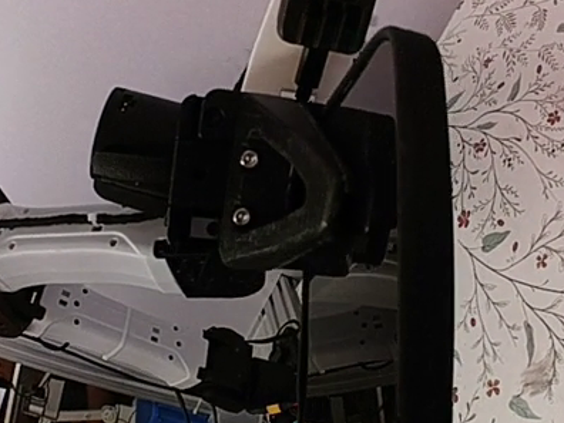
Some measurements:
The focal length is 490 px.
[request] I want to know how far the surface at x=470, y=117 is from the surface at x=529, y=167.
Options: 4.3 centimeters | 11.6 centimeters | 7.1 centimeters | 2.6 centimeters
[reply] 11.6 centimeters
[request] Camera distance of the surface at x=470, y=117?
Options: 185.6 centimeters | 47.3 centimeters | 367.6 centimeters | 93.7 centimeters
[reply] 47.3 centimeters
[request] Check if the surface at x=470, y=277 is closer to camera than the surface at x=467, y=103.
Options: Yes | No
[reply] Yes
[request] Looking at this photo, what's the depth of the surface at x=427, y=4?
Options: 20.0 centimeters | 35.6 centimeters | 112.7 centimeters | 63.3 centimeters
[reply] 63.3 centimeters
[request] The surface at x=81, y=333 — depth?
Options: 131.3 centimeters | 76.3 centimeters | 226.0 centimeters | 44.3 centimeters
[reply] 44.3 centimeters
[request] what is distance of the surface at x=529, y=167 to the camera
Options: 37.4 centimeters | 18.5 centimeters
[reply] 37.4 centimeters
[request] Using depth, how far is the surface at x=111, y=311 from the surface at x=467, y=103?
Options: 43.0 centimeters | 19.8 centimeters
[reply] 43.0 centimeters
